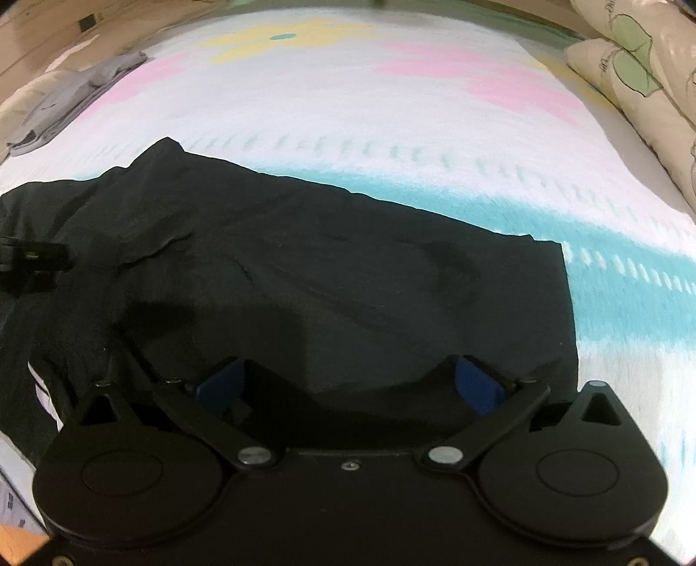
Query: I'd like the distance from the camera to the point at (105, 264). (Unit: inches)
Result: approx. 6.3 in
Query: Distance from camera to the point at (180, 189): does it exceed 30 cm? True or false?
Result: false
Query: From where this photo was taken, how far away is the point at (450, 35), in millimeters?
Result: approx. 476 mm
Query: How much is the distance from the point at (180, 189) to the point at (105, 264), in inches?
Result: approx. 3.0 in
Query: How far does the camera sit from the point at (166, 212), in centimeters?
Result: approx. 19.1 cm
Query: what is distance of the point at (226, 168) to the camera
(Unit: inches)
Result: approx. 8.2 in
